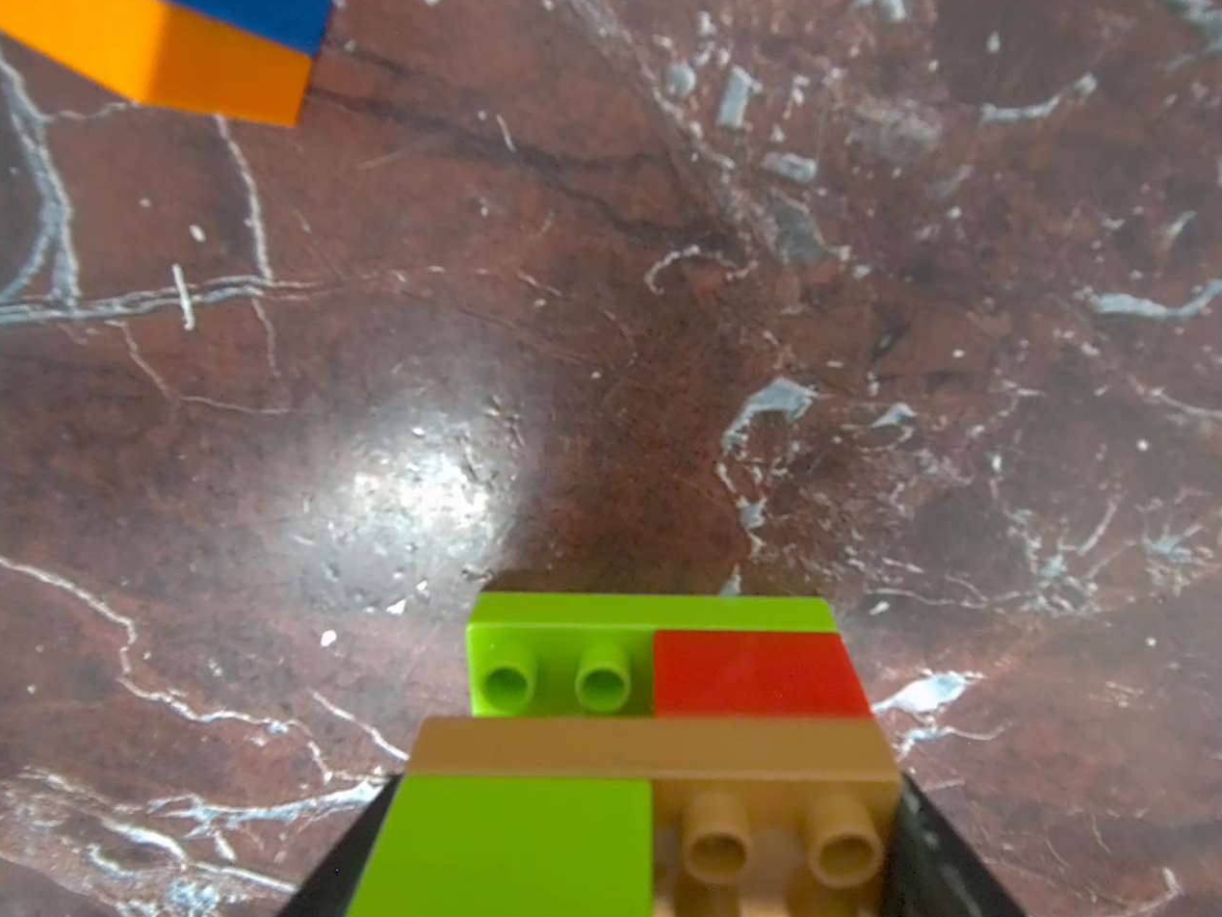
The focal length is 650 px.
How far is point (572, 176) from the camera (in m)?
0.096
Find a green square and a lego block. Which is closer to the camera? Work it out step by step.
Green square: pixel (559, 650), depth ~ 11.0 cm
Lego block: pixel (501, 859), depth ~ 7.2 cm
Compare the depths: 7.2 < 11.0
Closer to the camera: lego block
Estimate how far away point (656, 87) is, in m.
0.093
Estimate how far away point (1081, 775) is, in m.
0.131
